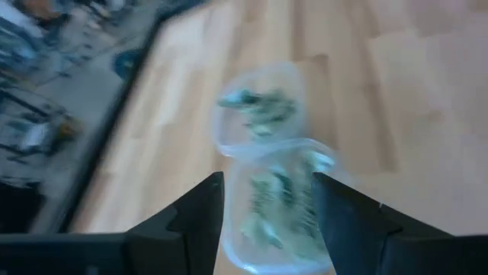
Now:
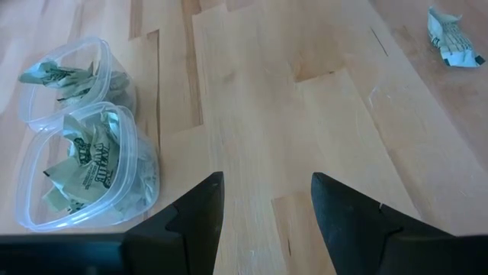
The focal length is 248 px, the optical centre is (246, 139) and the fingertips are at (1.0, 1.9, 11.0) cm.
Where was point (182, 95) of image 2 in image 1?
[366, 131]
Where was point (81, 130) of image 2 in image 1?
[285, 167]
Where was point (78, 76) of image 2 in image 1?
[268, 103]
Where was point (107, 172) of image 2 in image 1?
[313, 221]
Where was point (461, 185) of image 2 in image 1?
out of view
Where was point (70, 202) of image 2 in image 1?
[276, 244]
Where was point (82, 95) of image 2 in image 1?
[272, 124]
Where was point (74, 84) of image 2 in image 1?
[265, 112]
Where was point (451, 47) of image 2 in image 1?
out of view
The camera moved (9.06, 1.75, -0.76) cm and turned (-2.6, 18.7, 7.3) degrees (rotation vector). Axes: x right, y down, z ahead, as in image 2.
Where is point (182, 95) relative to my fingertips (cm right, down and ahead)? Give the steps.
Match in image 1: (366, 131)
Lens distortion: small
Corrected for the turn = (366, 131) rotated by (2.6, -18.7, -7.3) degrees = (275, 112)
Disparity in x = 275 − 182 = 93 px
Pixels from centre = 275 − 246 = 29 px
Depth = (focal length × move right − pixels from centre × move ahead) ÷ disparity = (248 × 9.06 − 29 × (-0.76)) ÷ 93 = (2246.88 − (-22.04)) ÷ 93 = 2268.92 ÷ 93 = 24.4 cm
Right of the camera = (x − centre x) × depth ÷ focal length = (182 − 246) × 24.4 ÷ 248 = -6.3 cm
Down from the camera = (y − centre y) × depth ÷ focal length = (95 − 139) × 24.4 ÷ 248 = -4.3 cm
From the fingertips = (right, down, depth) − fingertips = (-6.3, -4.3, 24.4) − (1.0, 1.9, 11.0) = (-7.3, -6.2, 13.4) cm
Between the fingers? no
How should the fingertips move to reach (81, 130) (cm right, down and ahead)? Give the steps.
Match in image 1: (285, 167)
Lens distortion: small
Corrected for the turn = (285, 167) rotated by (2.6, -18.7, -7.3) degrees = (206, 156)
Disparity in x = 206 − 81 = 125 px
Pixels from centre = 206 − 246 = -40 px
Depth = (focal length × move right − pixels from centre × move ahead) ÷ disparity = (248 × 9.06 − (-40) × (-0.76)) ÷ 125 = (2246.88 − 30.4) ÷ 125 = 2216.48 ÷ 125 = 17.7 cm
Right of the camera = (x − centre x) × depth ÷ focal length = (81 − 246) × 17.7 ÷ 248 = -11.8 cm
Down from the camera = (y − centre y) × depth ÷ focal length = (130 − 139) × 17.7 ÷ 248 = -0.6 cm
From the fingertips = (right, down, depth) − fingertips = (-11.8, -0.6, 17.7) − (1.0, 1.9, 11.0) = (-12.8, -2.5, 6.7) cm
Between the fingers? no
